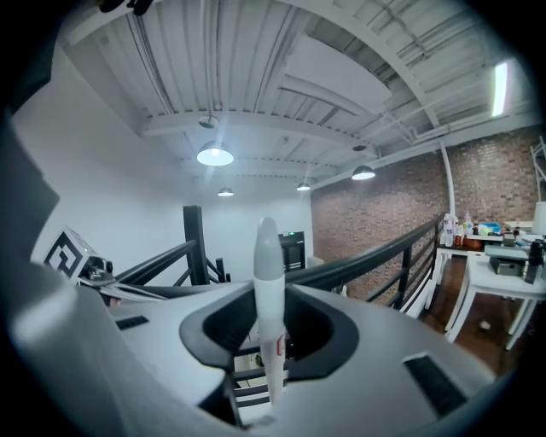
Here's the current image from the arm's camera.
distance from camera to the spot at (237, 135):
2.63m
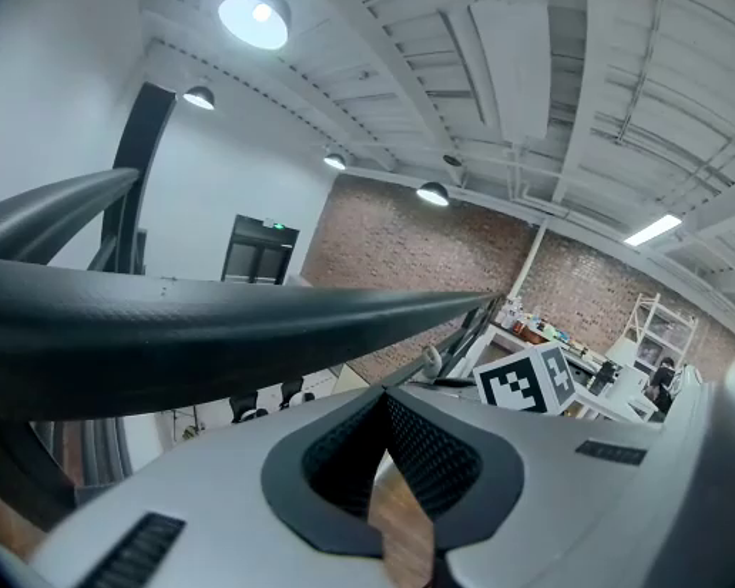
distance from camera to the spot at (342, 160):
4.25m
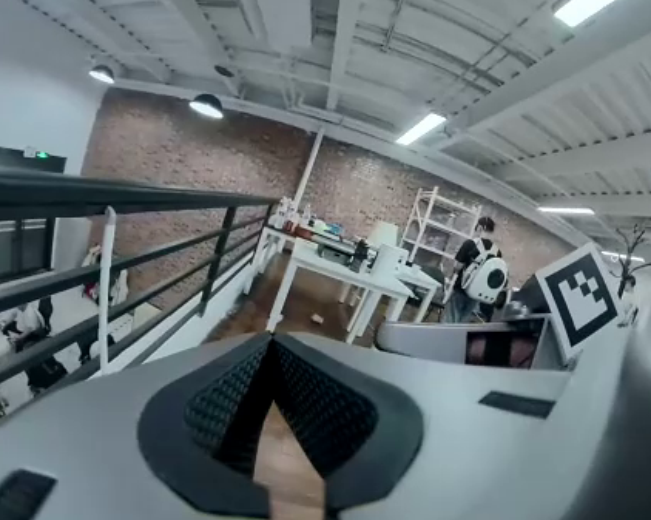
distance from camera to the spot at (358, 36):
1.90m
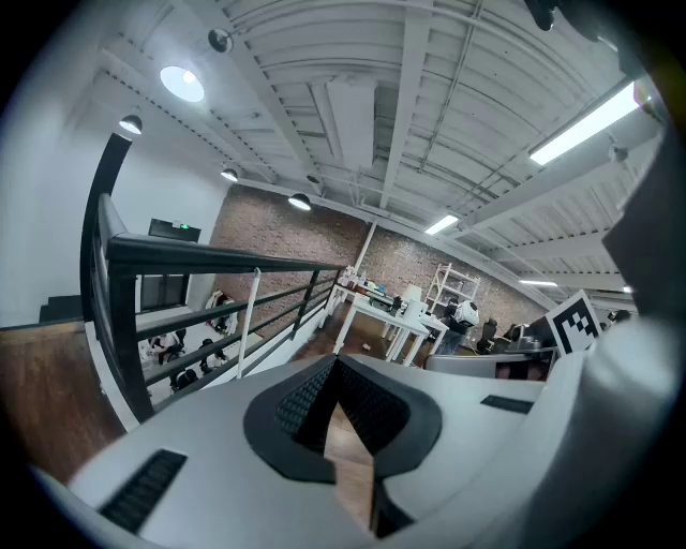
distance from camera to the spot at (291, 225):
5.00m
